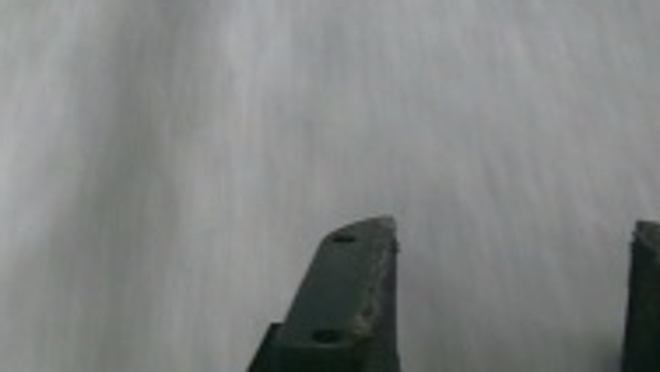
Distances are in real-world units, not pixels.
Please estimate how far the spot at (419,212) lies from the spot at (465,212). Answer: 8 mm
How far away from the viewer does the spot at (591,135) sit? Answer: 147 mm
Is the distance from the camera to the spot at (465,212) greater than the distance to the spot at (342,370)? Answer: yep
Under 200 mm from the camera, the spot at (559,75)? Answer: yep
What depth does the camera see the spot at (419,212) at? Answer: 140 mm
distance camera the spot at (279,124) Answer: 154 mm
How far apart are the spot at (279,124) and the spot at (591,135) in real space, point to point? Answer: 61 mm
